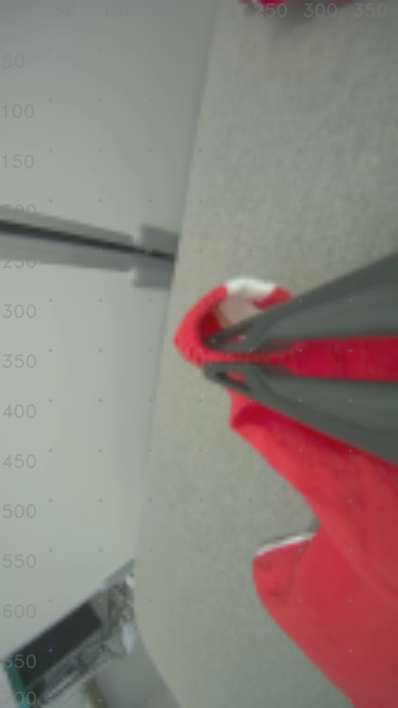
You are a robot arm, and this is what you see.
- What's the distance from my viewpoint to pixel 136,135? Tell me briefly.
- 41.9 centimeters.
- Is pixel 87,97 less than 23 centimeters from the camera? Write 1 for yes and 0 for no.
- 0
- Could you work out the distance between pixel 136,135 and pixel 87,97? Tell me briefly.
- It's about 8.4 centimeters.
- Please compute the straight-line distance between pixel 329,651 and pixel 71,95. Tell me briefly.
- I'd say 60.4 centimeters.
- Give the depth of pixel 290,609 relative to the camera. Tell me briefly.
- Pixel 290,609 sits about 16.5 centimeters away.
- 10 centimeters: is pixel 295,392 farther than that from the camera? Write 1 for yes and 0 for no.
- 0
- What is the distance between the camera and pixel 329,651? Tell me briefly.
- Roughly 15.2 centimeters from the viewpoint.
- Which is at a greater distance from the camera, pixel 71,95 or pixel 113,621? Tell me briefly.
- Pixel 113,621 is more distant.
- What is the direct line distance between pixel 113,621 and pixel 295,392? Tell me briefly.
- They're about 199.9 centimeters apart.
